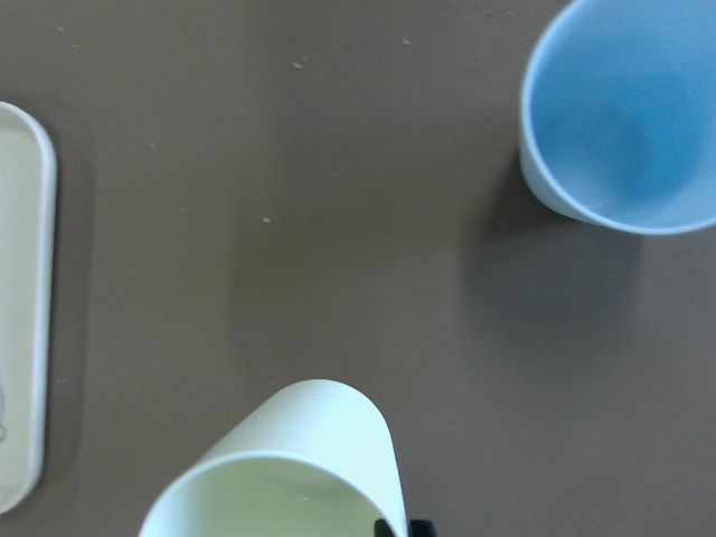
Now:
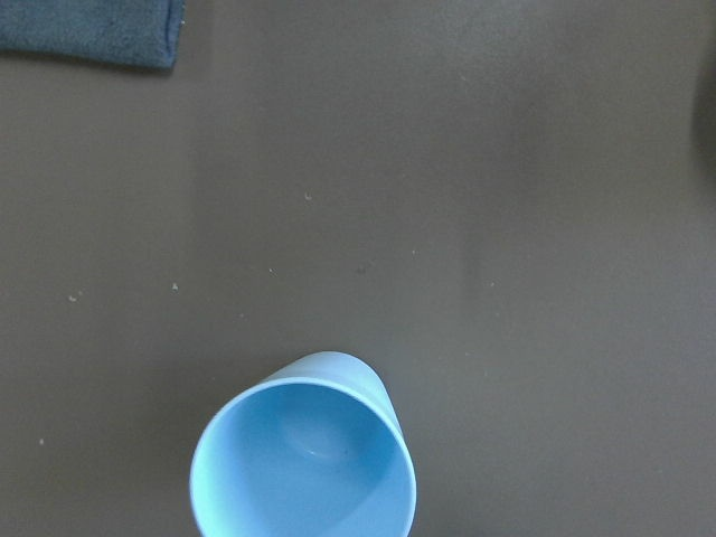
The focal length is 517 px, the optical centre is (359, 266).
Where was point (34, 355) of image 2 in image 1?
[260, 128]
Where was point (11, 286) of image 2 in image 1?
[238, 60]
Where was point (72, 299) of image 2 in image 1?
[300, 66]
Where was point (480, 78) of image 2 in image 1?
out of view
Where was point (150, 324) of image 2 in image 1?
[383, 85]
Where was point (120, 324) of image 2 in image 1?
[351, 88]
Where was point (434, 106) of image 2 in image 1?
out of view
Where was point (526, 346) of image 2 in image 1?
out of view
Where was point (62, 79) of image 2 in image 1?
out of view
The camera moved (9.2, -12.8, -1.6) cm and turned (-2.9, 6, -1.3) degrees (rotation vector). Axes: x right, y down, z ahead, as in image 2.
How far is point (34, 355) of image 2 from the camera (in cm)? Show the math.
Match in image 1: (260, 128)
Lens distortion: small
Without the rotation = (260, 128) rotated by (2.9, -6, 1.3) degrees = (204, 93)
Disparity in y = 93 - 355 = -262 px
Pixels from centre = 93 - 266 = -173 px
Depth = (focal length · move down - pixels from centre · move ahead) / disparity = (517 · (-12.8) - (-173) · (-1.6)) / (-262) = (-6617.6 - 276.8) / (-262) = -6894.4 / (-262) = 26.3 cm
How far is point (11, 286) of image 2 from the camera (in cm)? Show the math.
Match in image 1: (238, 60)
Lens distortion: small
Without the rotation = (238, 60) rotated by (2.9, -6, 1.3) degrees = (181, 19)
Disparity in y = 19 - 286 = -267 px
Pixels from centre = 19 - 266 = -247 px
Depth = (focal length · move down - pixels from centre · move ahead) / disparity = (517 · (-12.8) - (-247) · (-1.6)) / (-267) = (-6617.6 - 395.2) / (-267) = -7012.8 / (-267) = 26.3 cm
